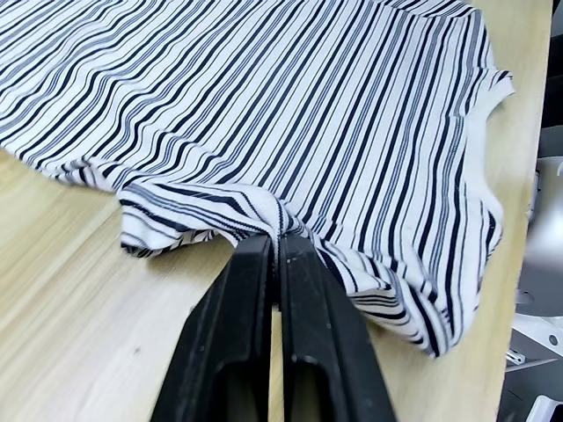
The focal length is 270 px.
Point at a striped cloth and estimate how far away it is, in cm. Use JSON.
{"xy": [323, 120], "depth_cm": 21.0}
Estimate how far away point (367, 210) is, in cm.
17.7
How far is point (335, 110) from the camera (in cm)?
21.6
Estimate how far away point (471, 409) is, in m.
0.145
